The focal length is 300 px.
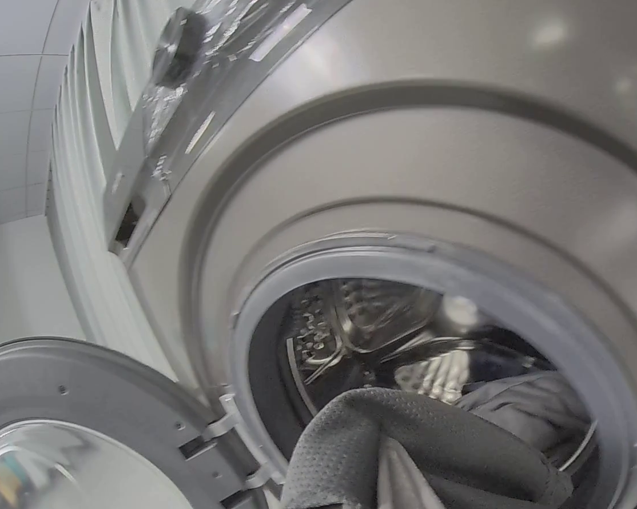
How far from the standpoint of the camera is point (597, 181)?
82mm

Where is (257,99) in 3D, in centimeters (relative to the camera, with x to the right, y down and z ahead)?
(-3.7, -8.9, 16.1)

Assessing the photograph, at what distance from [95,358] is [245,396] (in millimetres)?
168

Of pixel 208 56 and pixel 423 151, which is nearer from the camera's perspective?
pixel 423 151

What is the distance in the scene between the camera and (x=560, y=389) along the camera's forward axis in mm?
220

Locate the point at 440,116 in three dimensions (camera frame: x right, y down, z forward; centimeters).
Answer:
(5.0, -6.0, 11.4)

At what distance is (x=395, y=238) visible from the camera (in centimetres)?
14.1

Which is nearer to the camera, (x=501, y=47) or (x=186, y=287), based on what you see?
(x=501, y=47)

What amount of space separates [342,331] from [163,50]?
526mm

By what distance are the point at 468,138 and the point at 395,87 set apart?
38 mm

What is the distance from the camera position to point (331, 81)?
5.24 inches

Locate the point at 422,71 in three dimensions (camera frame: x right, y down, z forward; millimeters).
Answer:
(41, -77, 109)

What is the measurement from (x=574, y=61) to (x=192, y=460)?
414 mm

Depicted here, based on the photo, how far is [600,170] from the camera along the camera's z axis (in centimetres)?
8.0

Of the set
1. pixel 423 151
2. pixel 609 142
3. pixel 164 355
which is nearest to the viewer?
pixel 609 142

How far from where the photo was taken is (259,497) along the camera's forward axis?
0.921ft

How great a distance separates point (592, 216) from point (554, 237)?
1.8 cm

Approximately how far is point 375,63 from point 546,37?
0.071 metres

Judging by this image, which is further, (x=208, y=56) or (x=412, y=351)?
(x=412, y=351)

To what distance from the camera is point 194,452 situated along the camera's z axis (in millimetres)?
267

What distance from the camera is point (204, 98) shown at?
18.5cm

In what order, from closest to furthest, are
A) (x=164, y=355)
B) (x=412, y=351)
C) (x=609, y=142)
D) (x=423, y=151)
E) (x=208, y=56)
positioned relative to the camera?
(x=609, y=142)
(x=423, y=151)
(x=208, y=56)
(x=164, y=355)
(x=412, y=351)

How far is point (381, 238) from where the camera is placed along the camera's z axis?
0.146m
